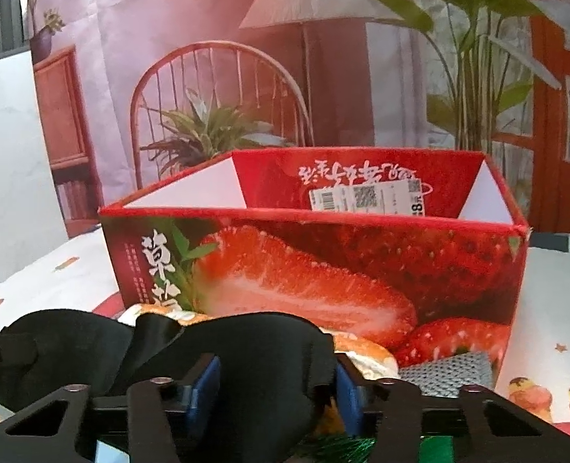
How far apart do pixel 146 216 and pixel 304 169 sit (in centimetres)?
23.2

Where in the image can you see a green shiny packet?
(435, 455)

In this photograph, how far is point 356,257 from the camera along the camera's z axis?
0.737ft

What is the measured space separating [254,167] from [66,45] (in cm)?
72.0

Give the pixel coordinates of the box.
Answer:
[320,272]

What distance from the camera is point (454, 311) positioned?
0.695 ft

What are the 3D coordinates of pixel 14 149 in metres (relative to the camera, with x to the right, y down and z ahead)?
(-0.859, -0.287, 1.025)

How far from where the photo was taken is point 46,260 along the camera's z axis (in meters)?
0.585

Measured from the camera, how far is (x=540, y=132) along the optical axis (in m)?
0.559

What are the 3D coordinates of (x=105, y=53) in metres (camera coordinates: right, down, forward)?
(-0.412, -0.425, 0.781)

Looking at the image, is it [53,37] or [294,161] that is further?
[53,37]

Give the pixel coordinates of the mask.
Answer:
(262, 345)

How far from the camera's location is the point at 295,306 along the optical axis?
25.4 centimetres

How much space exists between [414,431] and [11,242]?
4.399 ft

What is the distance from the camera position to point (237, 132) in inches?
29.85

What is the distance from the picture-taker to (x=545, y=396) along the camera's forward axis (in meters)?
0.223

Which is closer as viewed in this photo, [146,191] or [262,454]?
[262,454]

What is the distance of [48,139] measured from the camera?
935 millimetres

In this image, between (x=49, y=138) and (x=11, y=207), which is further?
(x=11, y=207)

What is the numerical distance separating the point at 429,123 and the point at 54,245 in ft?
3.794
